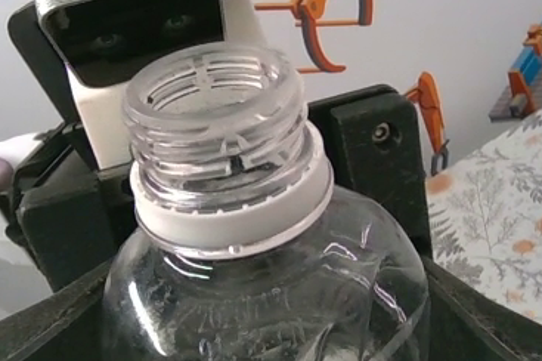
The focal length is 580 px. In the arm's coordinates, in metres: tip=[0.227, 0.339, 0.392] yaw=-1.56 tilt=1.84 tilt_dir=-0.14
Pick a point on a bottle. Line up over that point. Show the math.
Bottle: pixel (266, 296)
Spot straight below the gripper: below the picture
Error right in the picture ≈ 0.014 m
Error up in the picture ≈ -0.047 m (as if seen from straight overhead; perspective puts the point's pixel above the landing spot)
Picture right, in the arm's axes = (cos(yaw), sin(yaw)) = (cos(-1.56), sin(-1.56)) = (0.011, -1.000)
Picture up, in the arm's axes = (-sin(yaw), cos(yaw)) = (1.000, 0.011)
Move = error right × picture right + error up × picture up = 0.014 × (0.011, -1.000) + (-0.047) × (1.000, 0.011) = (-0.047, -0.015) m
Target = tip + move = (0.227, 0.339) + (-0.047, -0.015) = (0.180, 0.324) m
Length of the move = √((-0.047)² + (-0.015)²) = 0.049 m
Lined up to begin with (within 0.02 m)? 0.049 ≥ 0.02, so no
